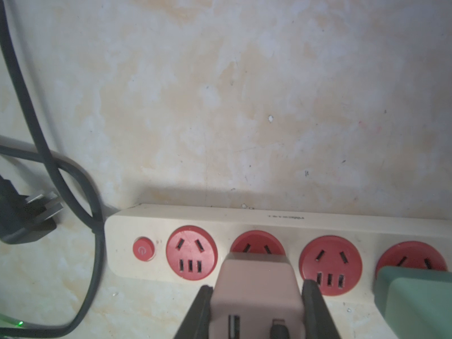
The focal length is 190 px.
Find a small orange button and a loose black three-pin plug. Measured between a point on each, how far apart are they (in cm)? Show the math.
Small orange button: pixel (143, 249), depth ~ 12.9 cm
Loose black three-pin plug: pixel (17, 217), depth ~ 14.6 cm
Gap across the image ~ 10.8 cm
Depth gap = 14.6 - 12.9 = 1.7 cm
Total distance = sqrt(gap across the image**2 + depth gap**2) = sqrt(10.8**2 + 1.7**2) = 10.9 cm
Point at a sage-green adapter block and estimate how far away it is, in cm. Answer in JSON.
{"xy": [428, 296], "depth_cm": 8.8}
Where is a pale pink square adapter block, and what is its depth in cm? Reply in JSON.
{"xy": [255, 275], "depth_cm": 9.2}
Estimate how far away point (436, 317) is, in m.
0.08
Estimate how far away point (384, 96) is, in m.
0.12
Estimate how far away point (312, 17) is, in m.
0.12
